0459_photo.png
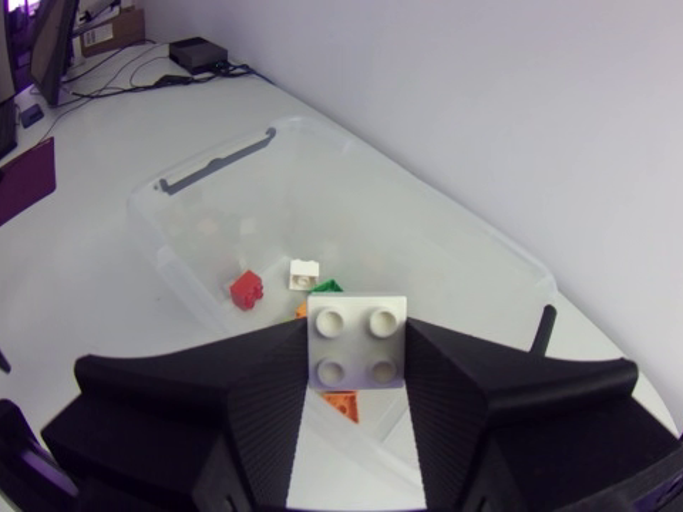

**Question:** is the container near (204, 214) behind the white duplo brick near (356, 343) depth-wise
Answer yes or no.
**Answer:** Yes.

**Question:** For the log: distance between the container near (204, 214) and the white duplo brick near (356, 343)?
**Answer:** The direct distance between the container near (204, 214) and the white duplo brick near (356, 343) works out to 0.220 m.

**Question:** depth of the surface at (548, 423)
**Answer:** The image puts the surface at (548, 423) at a depth of 0.039 m.

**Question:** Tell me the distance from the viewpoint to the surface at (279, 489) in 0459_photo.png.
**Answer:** Relative to the camera, the surface at (279, 489) in 0459_photo.png sits at a depth of 0.067 m.

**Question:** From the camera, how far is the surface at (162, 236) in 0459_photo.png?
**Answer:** The camera's distance to the surface at (162, 236) in 0459_photo.png comes out to 0.178 m.

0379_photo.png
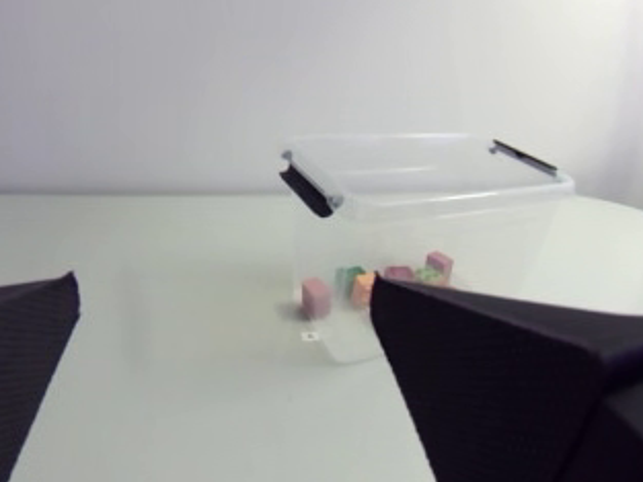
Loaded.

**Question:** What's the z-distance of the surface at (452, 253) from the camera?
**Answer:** The distance from the camera to the surface at (452, 253) is 0.414 m.

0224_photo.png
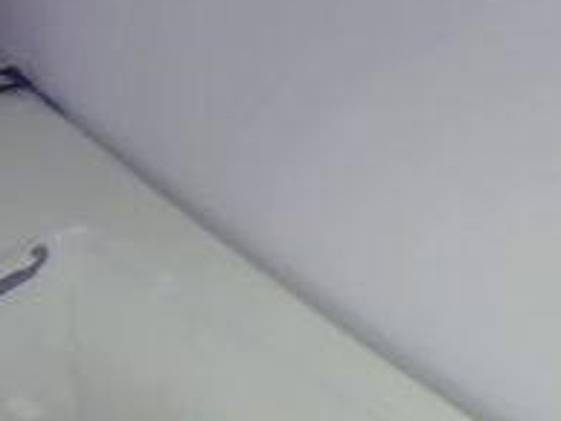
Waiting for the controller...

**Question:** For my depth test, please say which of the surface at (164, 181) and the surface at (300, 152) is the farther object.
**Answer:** Comparing the surface at (300, 152) and the surface at (164, 181), the more distant object is the surface at (164, 181).

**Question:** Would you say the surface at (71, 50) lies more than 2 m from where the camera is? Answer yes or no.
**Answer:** No.

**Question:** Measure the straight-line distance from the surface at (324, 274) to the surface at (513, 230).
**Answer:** The estimated distance from the surface at (513, 230) to the surface at (324, 274) is 0.206 m.

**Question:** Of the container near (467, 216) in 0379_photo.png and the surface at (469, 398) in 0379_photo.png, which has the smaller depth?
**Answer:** Checking the container near (467, 216) in 0379_photo.png against the surface at (469, 398) in 0379_photo.png, the one with less depth is the surface at (469, 398) in 0379_photo.png.

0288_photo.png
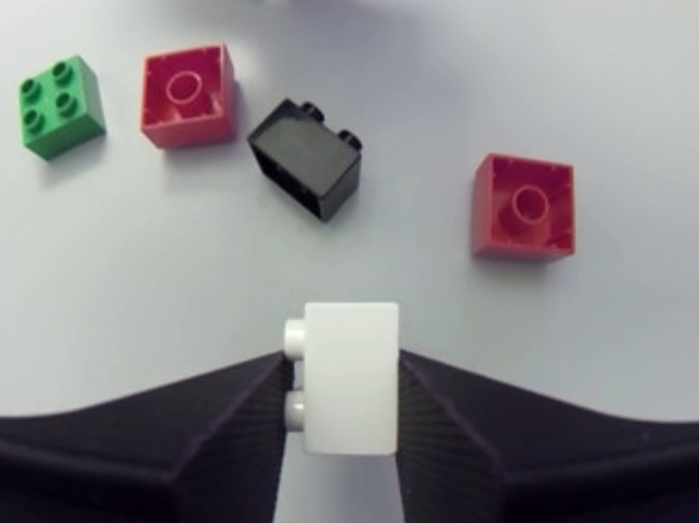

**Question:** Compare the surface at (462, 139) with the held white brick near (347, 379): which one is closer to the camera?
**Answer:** Between the surface at (462, 139) and the held white brick near (347, 379), the one that comes first in depth is the held white brick near (347, 379).

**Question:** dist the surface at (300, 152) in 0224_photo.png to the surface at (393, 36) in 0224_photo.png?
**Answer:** The Euclidean distance from the surface at (300, 152) in 0224_photo.png to the surface at (393, 36) in 0224_photo.png measures 0.149 m.

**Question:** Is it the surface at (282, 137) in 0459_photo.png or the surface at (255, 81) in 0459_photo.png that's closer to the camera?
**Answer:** For the surface at (282, 137) in 0459_photo.png versus the surface at (255, 81) in 0459_photo.png, closer to the camera is the surface at (282, 137) in 0459_photo.png.

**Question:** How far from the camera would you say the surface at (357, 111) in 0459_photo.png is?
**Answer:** The range from the camera to the surface at (357, 111) in 0459_photo.png is 0.602 m.

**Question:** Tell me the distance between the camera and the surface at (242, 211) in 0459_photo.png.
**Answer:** Measured from the camera, the surface at (242, 211) in 0459_photo.png is 0.304 m away.

